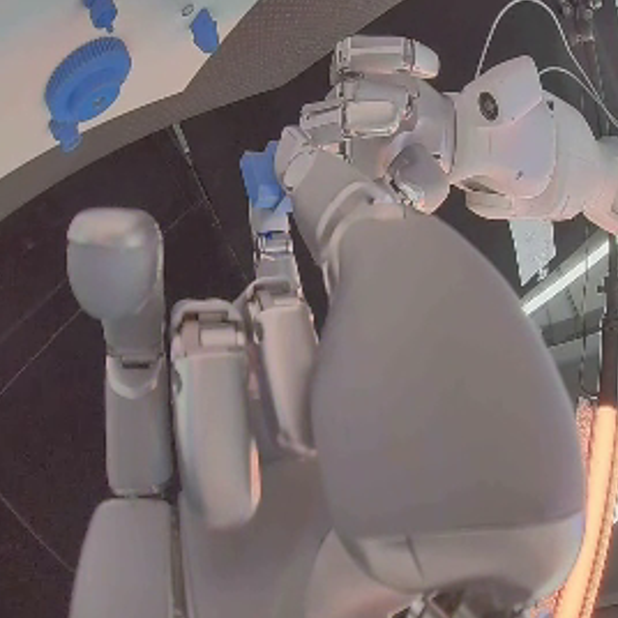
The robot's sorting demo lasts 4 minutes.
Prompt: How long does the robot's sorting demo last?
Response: 4 minutes

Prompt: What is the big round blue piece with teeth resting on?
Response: A pale tabletop

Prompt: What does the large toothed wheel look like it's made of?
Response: It seems to be made of plastic.

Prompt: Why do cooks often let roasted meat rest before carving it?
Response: Resting helps the meat hold on to its juices when it is cut.

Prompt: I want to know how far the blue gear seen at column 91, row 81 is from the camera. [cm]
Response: Approx. 14.9 cm

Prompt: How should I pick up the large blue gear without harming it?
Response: Hold it gently by its rim and avoid squeezing or knocking its teeth.

